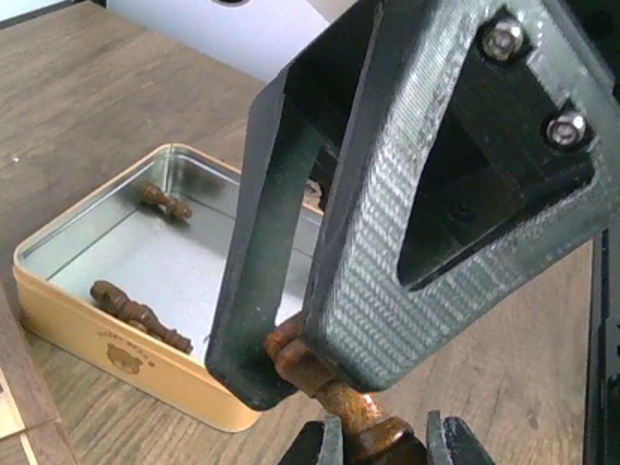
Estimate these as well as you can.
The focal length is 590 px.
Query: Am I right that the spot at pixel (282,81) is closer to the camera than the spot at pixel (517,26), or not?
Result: No.
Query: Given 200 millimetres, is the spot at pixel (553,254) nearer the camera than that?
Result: Yes.
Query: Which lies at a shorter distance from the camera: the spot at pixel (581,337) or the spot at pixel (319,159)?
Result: The spot at pixel (319,159).
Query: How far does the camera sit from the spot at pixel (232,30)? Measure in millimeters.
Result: 791 millimetres.
